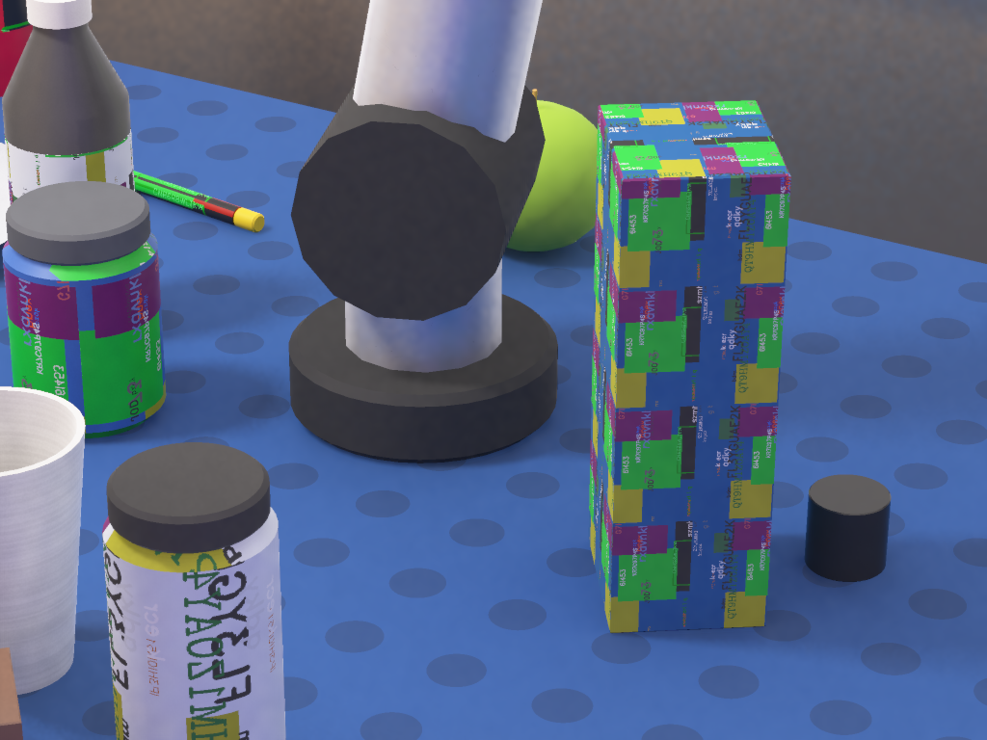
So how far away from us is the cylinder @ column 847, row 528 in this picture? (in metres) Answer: 1.17 m
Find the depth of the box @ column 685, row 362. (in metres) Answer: 1.09 m
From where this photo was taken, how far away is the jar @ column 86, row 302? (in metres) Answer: 1.26 m
